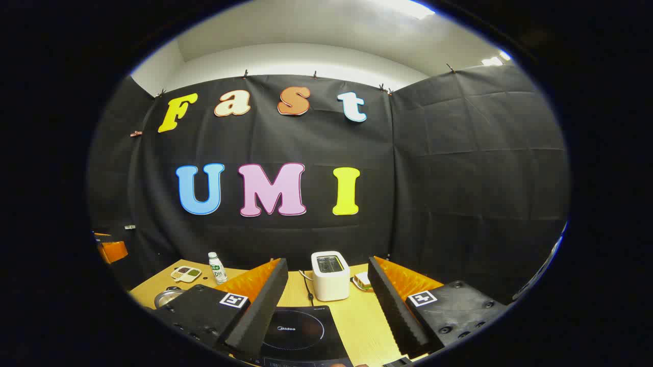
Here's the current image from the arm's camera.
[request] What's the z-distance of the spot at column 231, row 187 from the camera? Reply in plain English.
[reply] Somewhere near 32.3 inches.
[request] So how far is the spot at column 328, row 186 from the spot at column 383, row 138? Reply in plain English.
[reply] Estimated: 24.3 inches.
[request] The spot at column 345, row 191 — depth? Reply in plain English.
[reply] Somewhere near 40.2 inches.
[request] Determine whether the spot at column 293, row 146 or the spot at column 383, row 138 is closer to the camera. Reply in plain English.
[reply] The spot at column 293, row 146 is the nearer one.
